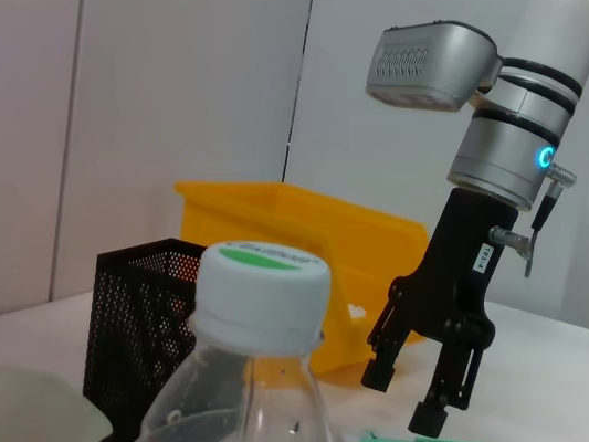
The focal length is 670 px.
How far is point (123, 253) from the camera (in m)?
0.401
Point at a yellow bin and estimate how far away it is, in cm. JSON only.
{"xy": [370, 248], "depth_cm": 64.8}
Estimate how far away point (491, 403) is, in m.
0.550
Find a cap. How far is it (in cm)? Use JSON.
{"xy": [262, 292], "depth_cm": 14.2}
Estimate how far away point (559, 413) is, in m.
0.556
